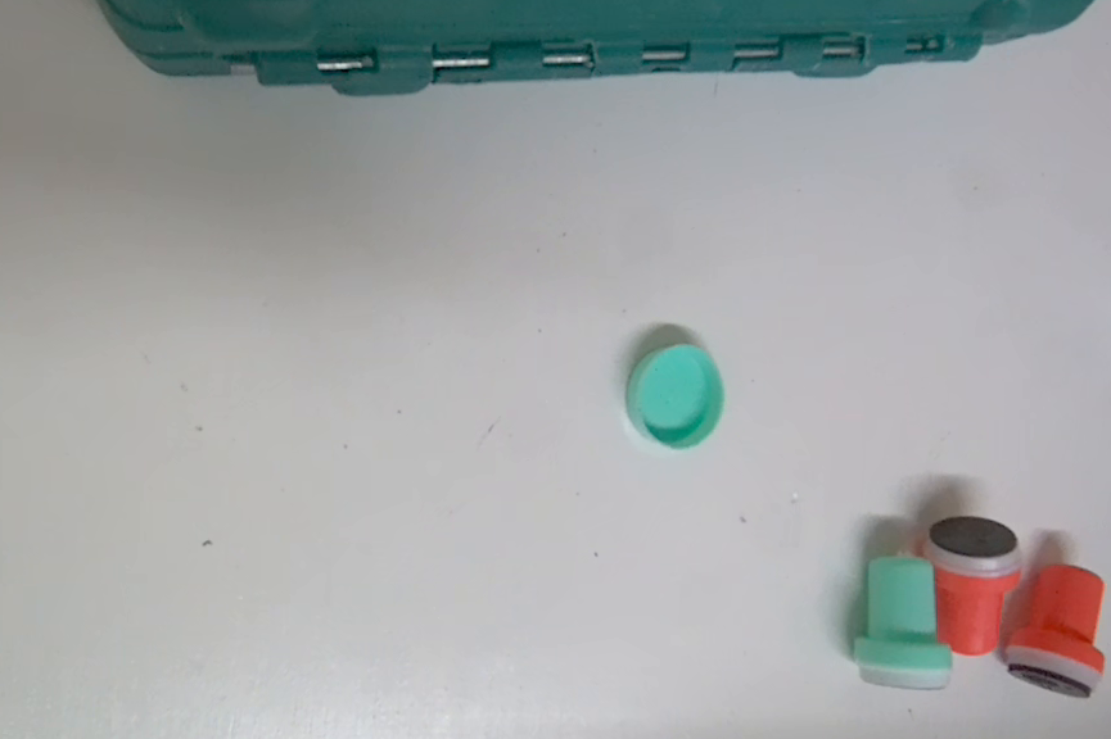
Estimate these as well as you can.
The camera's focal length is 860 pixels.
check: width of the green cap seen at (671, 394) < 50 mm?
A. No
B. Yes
B. Yes
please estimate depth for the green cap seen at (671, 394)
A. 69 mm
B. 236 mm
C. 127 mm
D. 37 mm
B. 236 mm
